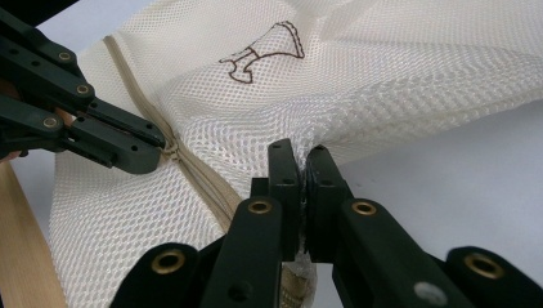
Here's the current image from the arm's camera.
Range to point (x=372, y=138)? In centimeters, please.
13.9
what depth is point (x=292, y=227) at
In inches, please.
3.2
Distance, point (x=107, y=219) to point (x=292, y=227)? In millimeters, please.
128
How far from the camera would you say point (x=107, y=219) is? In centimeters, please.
16.0
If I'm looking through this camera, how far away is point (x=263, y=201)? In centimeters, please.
7.4
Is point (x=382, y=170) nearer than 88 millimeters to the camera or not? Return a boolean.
false
